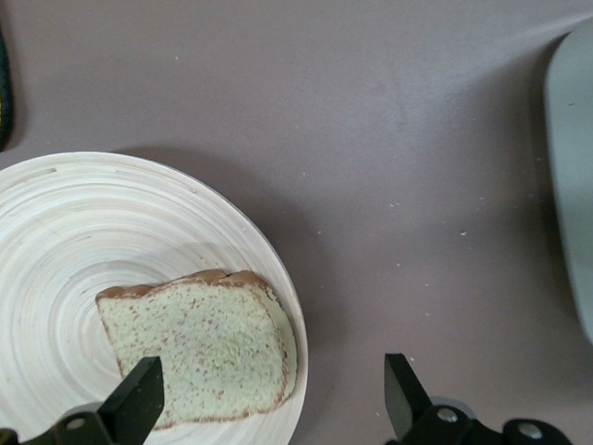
What's the z-distance of point (60, 40) from the camera (centimeters)? -> 28.8 cm
For this image, determine the depth of point (527, 188). (Unit: centimeters) -> 27.4 cm
Tell me how far into the scene point (253, 408) sits, measured from the camera. (Unit: centimeters) -> 26.7 cm
So how far away from us is point (125, 269) in this picture (centimeters)? -> 29.8 cm
Let me know the depth of point (467, 248). (Unit: centimeters) -> 28.3 cm
